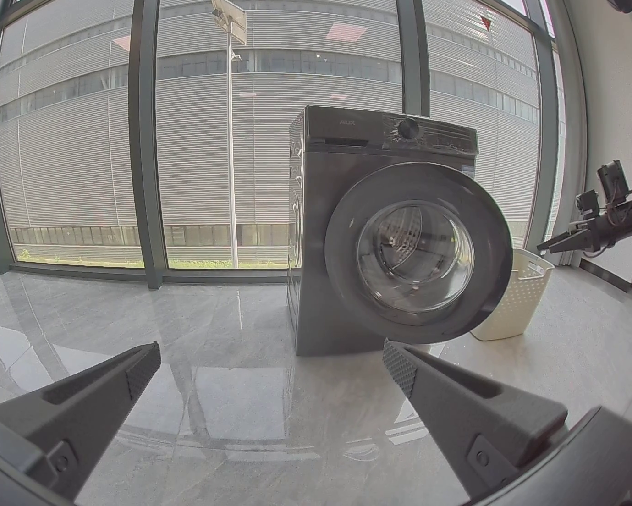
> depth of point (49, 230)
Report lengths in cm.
95.2 cm
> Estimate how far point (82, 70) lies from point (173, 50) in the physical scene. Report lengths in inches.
22.8 in
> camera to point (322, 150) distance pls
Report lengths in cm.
58.0 cm
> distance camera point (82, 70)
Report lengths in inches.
26.4 in
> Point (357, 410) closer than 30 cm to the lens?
no
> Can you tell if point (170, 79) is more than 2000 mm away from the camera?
no
